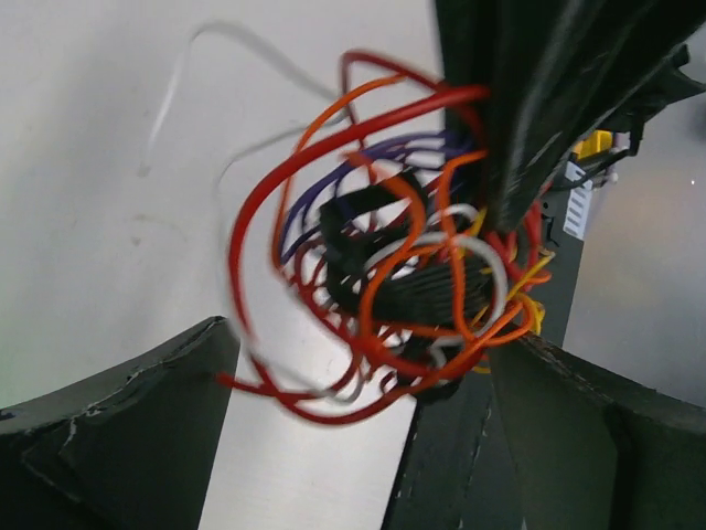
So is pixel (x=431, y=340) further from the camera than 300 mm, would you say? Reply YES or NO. NO
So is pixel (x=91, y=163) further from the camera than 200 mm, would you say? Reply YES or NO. YES
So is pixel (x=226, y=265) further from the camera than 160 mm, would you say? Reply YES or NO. YES
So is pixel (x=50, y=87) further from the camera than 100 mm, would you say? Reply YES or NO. YES
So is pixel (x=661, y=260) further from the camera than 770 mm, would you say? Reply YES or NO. NO
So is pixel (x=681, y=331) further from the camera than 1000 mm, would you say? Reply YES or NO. NO
